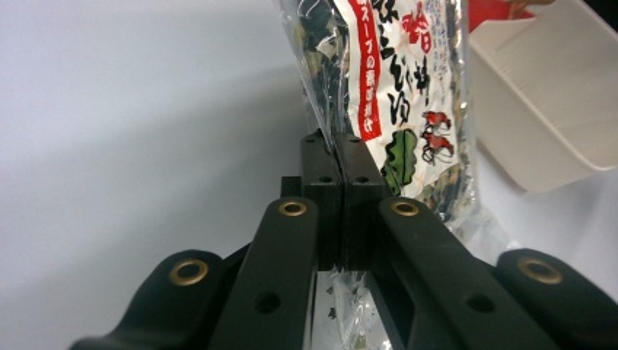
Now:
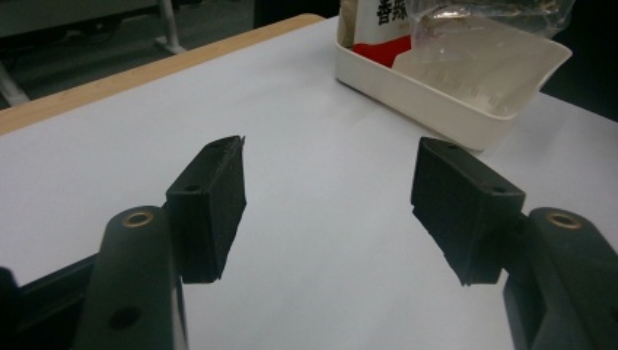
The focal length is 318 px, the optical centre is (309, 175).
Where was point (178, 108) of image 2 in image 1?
out of view
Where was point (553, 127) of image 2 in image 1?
[592, 183]
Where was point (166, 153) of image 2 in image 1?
[71, 31]
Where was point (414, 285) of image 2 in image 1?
out of view
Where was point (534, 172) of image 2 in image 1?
[572, 238]
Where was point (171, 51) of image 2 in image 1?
out of view
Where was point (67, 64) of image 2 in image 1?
out of view
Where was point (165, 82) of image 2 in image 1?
out of view
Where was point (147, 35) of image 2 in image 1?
out of view
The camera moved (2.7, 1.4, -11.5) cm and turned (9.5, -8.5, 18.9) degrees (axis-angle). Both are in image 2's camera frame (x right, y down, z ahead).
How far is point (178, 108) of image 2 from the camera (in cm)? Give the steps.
In image 1: out of view, so can't triangulate
Depth by eye ≈ 34.5 cm
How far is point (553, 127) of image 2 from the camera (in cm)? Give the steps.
In image 1: (592, 183)
Lens distortion: small
With the camera's turn undone = (592, 183) rotated by (-9.5, 8.5, -18.9) degrees = (680, 125)
Shift in x = 680 - 553 = 127 px
Pixels from centre = 680 - 309 = 371 px
Depth = (focal length × move right - pixels from centre × move ahead) / shift = (318 × 2.7 - 371 × (-11.5)) / 127 = (858.6 - (-4266.5)) / 127 = 5125.1 / 127 = 40.4 cm
